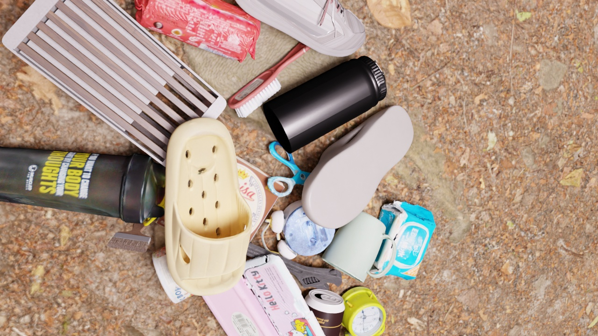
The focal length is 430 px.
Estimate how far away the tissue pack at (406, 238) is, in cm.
77.6
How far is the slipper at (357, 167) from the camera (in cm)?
71.7
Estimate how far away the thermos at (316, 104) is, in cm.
67.0
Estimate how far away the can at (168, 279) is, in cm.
64.2
